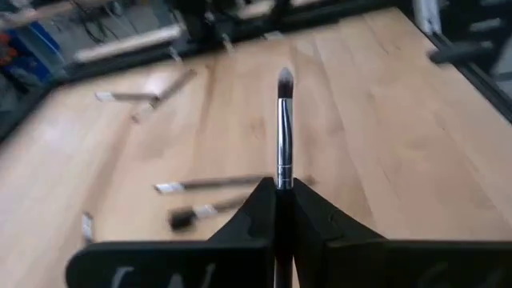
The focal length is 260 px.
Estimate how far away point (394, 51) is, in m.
0.366
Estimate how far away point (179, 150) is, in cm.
33.8
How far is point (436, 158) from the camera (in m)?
0.242
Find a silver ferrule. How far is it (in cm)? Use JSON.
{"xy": [285, 103], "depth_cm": 9.8}
